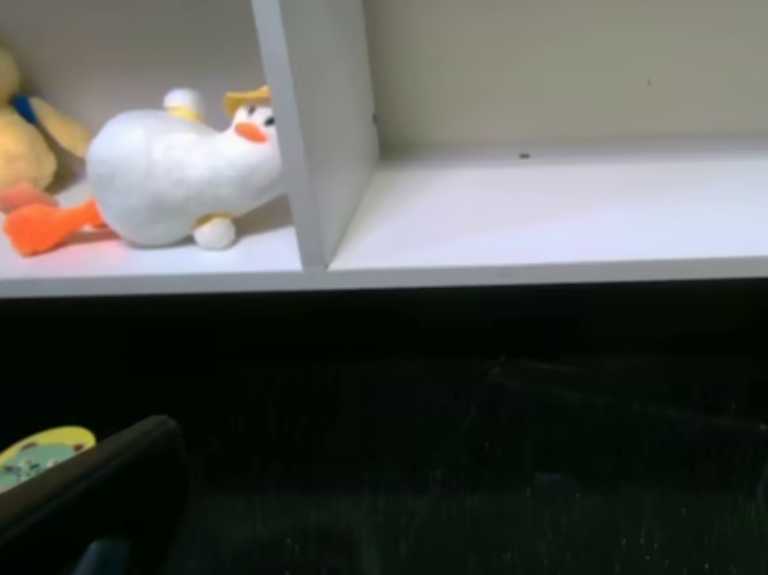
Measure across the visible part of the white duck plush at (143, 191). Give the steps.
Real size ≈ 7.6 cm
Edge pixels: (141, 109), (145, 244)
Size in the image = √((145 − 141)² + (244 − 109)²) = 135 px
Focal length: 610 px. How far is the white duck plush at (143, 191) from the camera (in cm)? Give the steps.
Depth = focal length × real size ÷ size in the image = 610 × 7.6 ÷ 135 = 34.3 cm
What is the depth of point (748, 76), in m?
0.429
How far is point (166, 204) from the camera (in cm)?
32.8
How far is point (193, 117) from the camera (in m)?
0.344
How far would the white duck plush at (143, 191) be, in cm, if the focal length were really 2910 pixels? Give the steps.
Depth = focal length × real size ÷ size in the image = 2910 × 7.6 ÷ 135 = 163.8 cm
